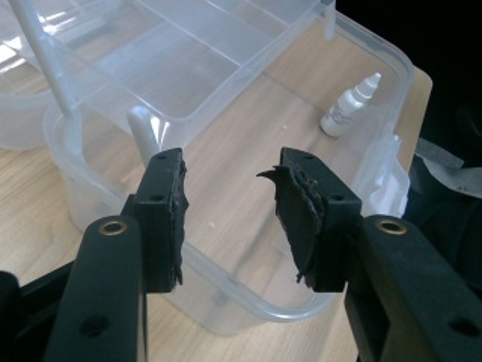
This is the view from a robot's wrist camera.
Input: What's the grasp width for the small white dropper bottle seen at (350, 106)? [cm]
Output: 2.8 cm wide.
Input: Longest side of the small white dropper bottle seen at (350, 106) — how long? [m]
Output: Estimated 0.082 m.
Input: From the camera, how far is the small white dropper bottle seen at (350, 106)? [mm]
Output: Roughly 357 mm.
